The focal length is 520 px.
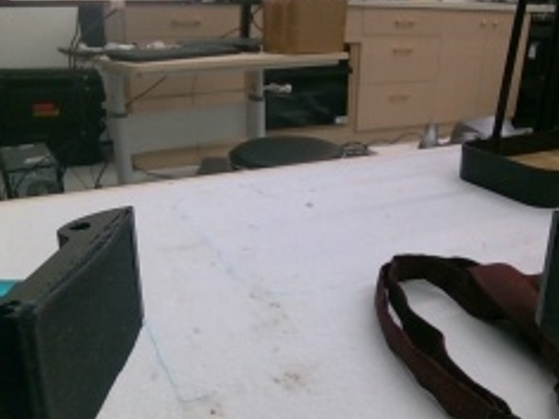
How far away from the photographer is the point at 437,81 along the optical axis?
10.246ft

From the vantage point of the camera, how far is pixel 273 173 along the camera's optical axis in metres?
0.46

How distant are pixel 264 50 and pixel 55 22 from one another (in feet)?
4.94

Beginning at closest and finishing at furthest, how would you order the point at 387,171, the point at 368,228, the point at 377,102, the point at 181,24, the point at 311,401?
the point at 311,401
the point at 368,228
the point at 387,171
the point at 181,24
the point at 377,102

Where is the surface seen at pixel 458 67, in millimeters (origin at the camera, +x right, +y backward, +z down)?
(1101, -3144, -875)

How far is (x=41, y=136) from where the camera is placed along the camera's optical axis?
2.47 metres

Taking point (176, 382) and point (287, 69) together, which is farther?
point (287, 69)

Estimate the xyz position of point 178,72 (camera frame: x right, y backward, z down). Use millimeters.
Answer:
(-275, -1417, -376)

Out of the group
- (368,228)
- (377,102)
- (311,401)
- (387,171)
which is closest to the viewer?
(311,401)

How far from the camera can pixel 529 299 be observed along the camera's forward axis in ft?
0.72

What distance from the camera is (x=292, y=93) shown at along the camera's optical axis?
2829mm

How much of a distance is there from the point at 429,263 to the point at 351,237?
0.245ft

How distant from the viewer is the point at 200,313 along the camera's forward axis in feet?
0.82

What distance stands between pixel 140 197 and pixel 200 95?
213.7cm

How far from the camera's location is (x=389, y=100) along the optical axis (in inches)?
119.68

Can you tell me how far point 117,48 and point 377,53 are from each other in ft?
5.73

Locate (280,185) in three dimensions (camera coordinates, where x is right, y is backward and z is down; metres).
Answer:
(0.001, -0.432, -0.020)

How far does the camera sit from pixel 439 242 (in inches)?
12.82

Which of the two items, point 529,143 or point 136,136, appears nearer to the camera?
point 529,143

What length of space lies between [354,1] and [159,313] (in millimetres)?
2776

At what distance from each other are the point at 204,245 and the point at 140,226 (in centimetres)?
5.5

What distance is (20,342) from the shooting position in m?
0.06

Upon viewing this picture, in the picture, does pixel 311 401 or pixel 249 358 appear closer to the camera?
pixel 311 401
